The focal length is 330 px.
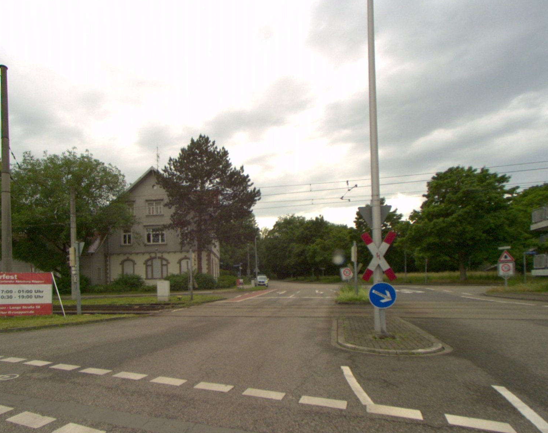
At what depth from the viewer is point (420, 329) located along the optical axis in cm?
1077

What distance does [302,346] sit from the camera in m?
7.56

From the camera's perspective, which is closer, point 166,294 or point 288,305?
point 288,305

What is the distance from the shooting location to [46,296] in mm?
11802

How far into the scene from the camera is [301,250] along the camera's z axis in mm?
70255

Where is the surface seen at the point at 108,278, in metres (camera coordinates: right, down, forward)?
(-20.50, 7.28, 37.62)

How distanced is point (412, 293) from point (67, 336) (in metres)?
24.3

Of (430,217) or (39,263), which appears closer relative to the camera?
(39,263)

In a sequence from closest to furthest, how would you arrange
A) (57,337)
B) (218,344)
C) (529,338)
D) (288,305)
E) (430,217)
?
(218,344), (57,337), (529,338), (288,305), (430,217)

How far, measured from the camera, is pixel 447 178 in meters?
44.2

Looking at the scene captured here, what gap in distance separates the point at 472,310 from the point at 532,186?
60.6 meters

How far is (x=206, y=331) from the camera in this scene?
946 cm

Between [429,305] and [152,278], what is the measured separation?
1195 inches

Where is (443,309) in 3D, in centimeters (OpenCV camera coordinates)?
(751, 432, 1629)

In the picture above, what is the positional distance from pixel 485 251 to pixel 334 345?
39.2 m

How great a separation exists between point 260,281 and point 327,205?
102ft

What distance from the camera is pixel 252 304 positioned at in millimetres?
19325

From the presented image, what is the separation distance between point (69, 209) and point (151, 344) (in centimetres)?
2553

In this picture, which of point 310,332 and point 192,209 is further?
point 192,209

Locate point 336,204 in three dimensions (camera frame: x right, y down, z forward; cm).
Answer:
(286, -48, 1749)

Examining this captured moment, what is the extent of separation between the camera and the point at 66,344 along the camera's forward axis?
7.24 m

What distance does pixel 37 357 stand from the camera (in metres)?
5.87

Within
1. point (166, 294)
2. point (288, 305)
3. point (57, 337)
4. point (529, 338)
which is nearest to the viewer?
point (57, 337)
